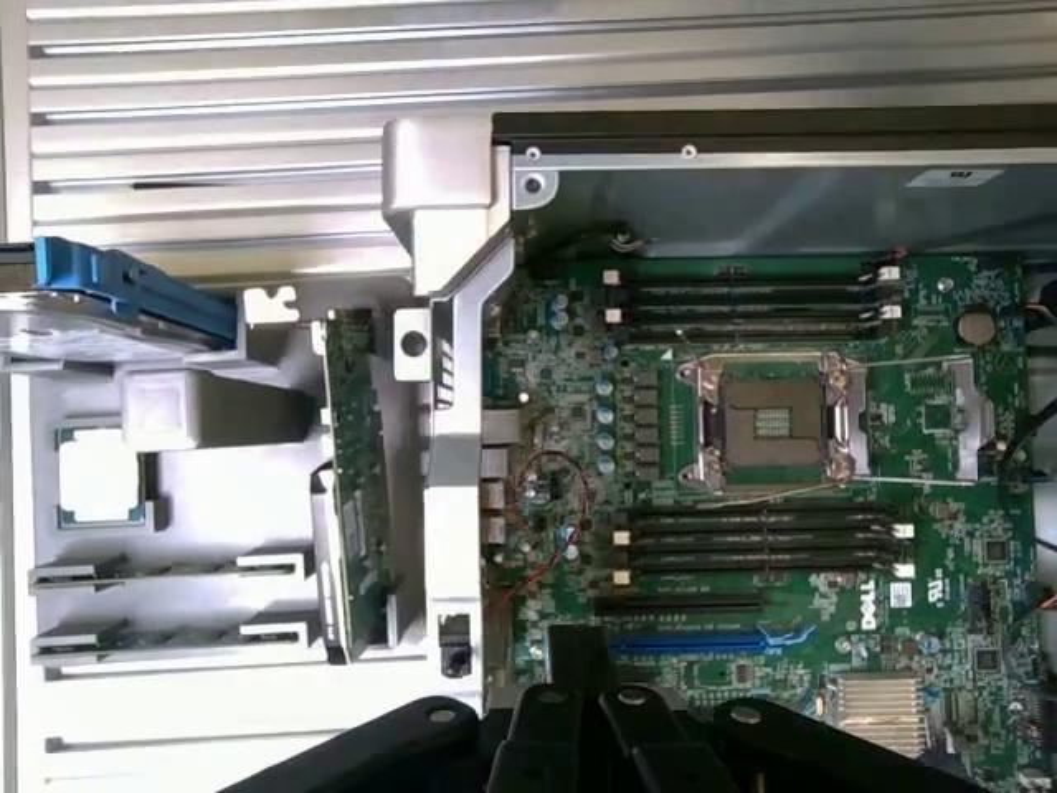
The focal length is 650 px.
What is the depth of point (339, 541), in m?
0.287
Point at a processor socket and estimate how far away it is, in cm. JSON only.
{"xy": [768, 423], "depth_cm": 35.3}
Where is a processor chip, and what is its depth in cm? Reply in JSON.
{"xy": [99, 478], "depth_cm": 34.9}
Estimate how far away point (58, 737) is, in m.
0.367
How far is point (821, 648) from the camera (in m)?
0.350
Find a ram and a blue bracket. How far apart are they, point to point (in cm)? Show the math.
Ram: at (141, 572), depth: about 35.9 cm
Blue bracket: at (116, 299), depth: about 23.8 cm
Offset across the image: about 14.7 cm
Depth offset = 35.9 - 23.8 = 12.1 cm
Total distance = sqrt(offset across the image^2 + depth offset^2) = sqrt(14.7^2 + 12.1^2) = 19.0 cm
